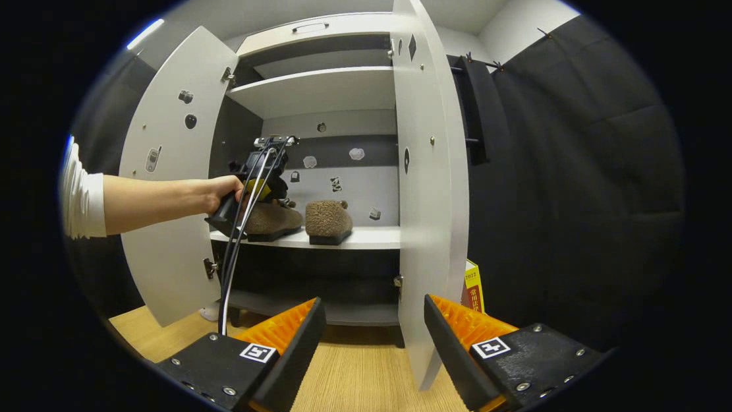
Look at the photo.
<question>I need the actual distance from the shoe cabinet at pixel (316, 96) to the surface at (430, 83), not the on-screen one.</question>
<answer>51.6 centimeters</answer>
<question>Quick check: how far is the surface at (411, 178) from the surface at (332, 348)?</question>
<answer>50.0 centimeters</answer>
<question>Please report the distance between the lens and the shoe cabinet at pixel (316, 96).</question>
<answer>55.2 centimeters</answer>
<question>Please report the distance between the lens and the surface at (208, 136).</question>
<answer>39.3 centimeters</answer>
